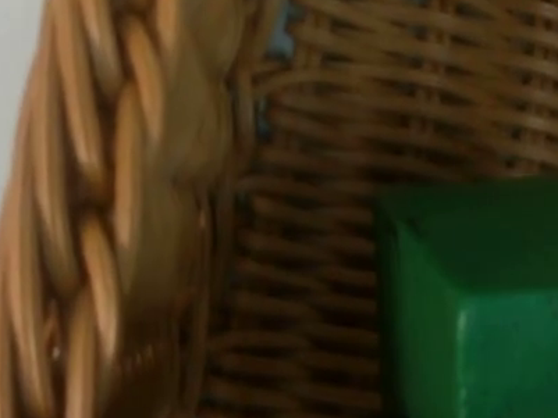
> What's the range from the camera to the green cube at pixel (547,328), in meters? Leave out the unit.
0.087
> what is distance of the spot at pixel (491,161) to the camera
I need it in meters. Leave out the unit.
0.164
> Distance from camera to the spot at pixel (235,235): does it exceed 0.2 meters?
no
> Could you work out the distance between the spot at pixel (235,235) and the green cube at pixel (547,328), in meters? Leave out the unit.
0.071
> Please report the distance between the lens and the spot at pixel (29,134). I need it in meters. Leave out the unit.
0.092
> Do you think the spot at pixel (134,317) or the spot at pixel (270,149) is closer to the camera?
spot at pixel (134,317)
> Is the camera more than 0.2 meters away from the spot at pixel (366,227)?
no
